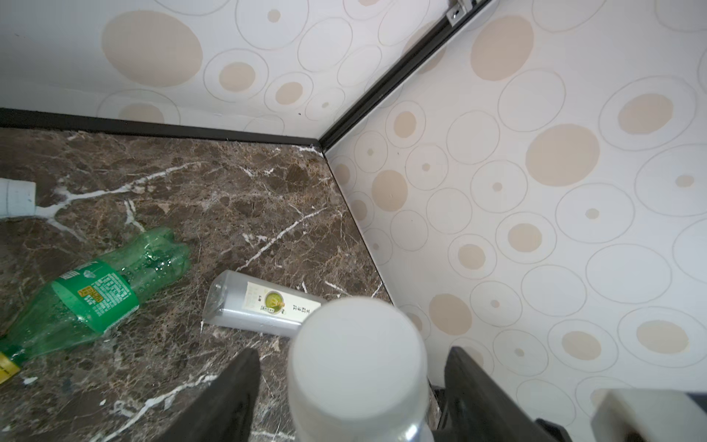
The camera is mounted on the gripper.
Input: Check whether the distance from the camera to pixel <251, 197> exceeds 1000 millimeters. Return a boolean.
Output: False
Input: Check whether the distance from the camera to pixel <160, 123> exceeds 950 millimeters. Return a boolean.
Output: False
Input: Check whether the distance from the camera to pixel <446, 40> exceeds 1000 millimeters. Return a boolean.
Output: False
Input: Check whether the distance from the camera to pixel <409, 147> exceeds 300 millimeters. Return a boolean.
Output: True
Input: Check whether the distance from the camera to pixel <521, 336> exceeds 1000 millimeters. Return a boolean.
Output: False
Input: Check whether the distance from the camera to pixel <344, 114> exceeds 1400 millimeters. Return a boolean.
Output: False
